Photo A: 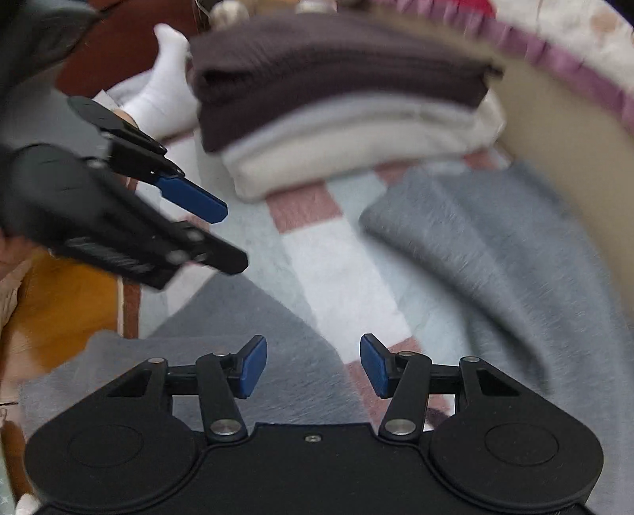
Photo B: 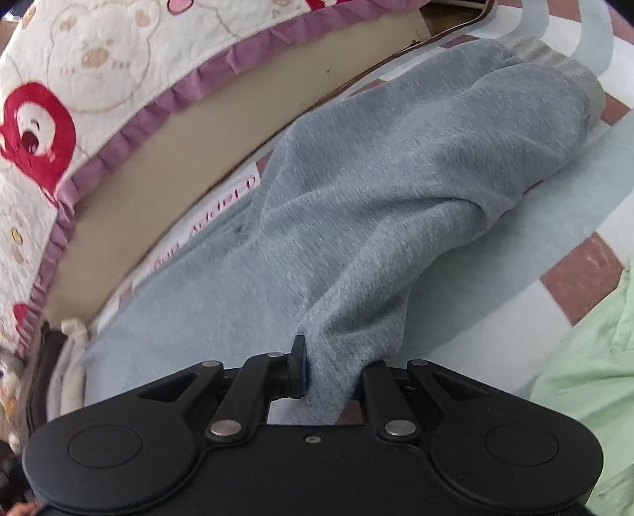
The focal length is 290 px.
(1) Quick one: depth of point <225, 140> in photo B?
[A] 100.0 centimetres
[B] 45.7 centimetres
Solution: B
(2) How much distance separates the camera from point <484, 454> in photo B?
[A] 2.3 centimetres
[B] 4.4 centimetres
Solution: B
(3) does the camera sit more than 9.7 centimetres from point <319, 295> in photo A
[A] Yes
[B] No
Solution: A
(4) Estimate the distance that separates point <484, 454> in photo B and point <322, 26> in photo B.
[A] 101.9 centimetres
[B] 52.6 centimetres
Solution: B
